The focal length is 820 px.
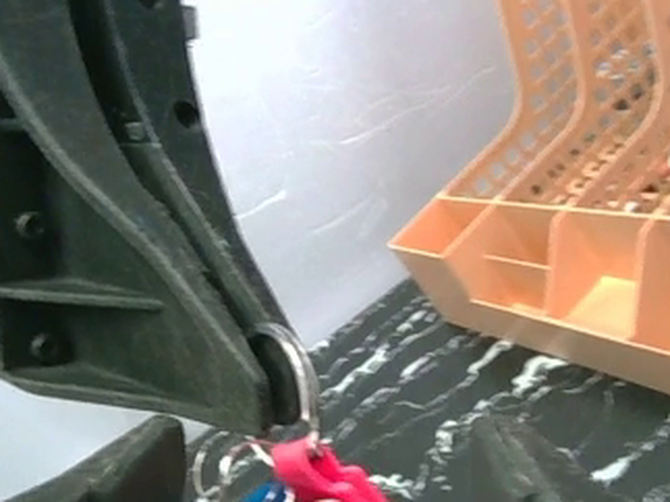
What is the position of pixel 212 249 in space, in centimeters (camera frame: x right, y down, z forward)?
(-2.6, 0.0, 18.0)

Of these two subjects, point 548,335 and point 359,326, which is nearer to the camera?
point 548,335

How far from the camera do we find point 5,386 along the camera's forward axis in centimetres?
82.4

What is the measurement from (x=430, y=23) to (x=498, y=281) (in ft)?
0.935

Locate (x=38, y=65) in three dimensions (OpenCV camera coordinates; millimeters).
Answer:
(-65, -40, 186)

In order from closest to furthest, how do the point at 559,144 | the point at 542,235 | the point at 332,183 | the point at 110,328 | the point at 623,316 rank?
1. the point at 110,328
2. the point at 623,316
3. the point at 542,235
4. the point at 559,144
5. the point at 332,183

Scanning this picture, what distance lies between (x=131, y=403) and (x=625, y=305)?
43.5cm

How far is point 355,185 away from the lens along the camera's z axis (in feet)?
2.683

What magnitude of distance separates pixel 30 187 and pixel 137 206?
3.6 centimetres

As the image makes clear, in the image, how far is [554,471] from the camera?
0.347ft

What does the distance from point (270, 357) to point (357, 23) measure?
647 millimetres

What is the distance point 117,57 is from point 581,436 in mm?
403

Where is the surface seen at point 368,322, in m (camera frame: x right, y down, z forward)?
(0.033, 0.071, 0.803)

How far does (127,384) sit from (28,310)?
34mm

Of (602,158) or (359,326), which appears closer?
(602,158)

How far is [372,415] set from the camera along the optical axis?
668 millimetres

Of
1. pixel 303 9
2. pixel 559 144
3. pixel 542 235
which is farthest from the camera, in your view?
pixel 303 9

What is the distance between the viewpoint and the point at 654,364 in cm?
47.5

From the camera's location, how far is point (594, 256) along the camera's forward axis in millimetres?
561

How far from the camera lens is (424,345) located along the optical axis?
0.703 metres

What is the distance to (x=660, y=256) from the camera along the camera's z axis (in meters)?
0.483

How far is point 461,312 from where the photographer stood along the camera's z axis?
2.189 ft

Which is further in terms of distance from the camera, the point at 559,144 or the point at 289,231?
the point at 289,231
